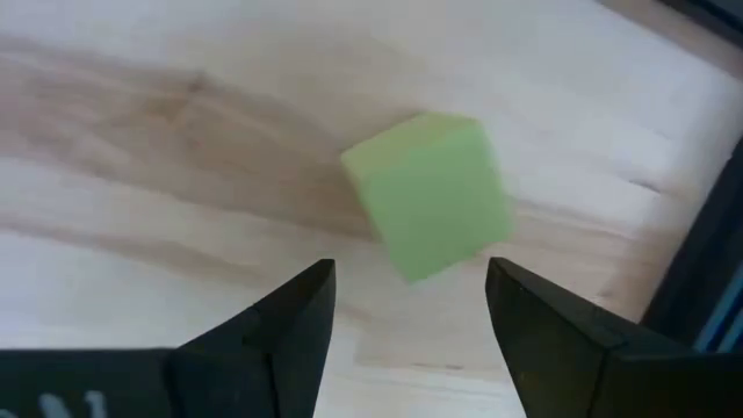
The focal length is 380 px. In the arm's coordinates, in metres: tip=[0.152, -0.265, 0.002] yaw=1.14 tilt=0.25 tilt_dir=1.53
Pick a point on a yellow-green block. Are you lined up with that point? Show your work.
Yellow-green block: at (422, 168)
Spot straight below the gripper: (404, 263)
Error right in the image ≈ -0.007 m (measured in the arm's xy plane; from this camera angle, the point appears right of the landing spot)
Error up in the image ≈ 0.034 m
Image right, in the arm's axes = (cos(yaw), sin(yaw)) = (cos(1.14), sin(1.14)) = (0.418, 0.909)
Image up, in the arm's axes = (-sin(yaw), cos(yaw)) = (-0.909, 0.418)
Move = error right × image right + error up × image up = -0.007 × (0.418, 0.909) + 0.034 × (-0.909, 0.418) = (-0.034, 0.008) m
New position = tip + move = (0.152, -0.265) + (-0.034, 0.008) = (0.118, -0.257) m
Length of the move = √((-0.034)² + 0.008²) = 0.035 m
Lined up (within 0.02 m)? 0.035 ≥ 0.02, so no
